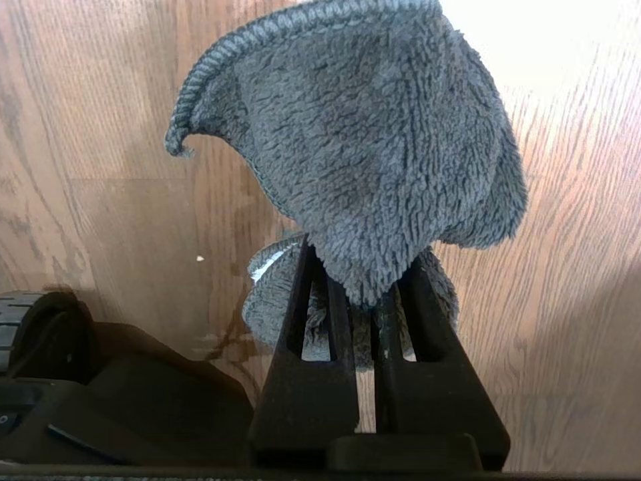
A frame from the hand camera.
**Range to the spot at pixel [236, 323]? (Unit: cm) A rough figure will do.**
52

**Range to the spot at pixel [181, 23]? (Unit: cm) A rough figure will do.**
38

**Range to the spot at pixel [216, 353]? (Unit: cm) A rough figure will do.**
54

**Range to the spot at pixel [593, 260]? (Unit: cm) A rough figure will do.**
49

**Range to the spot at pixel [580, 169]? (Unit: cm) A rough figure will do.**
44

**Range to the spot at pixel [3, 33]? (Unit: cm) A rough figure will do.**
39

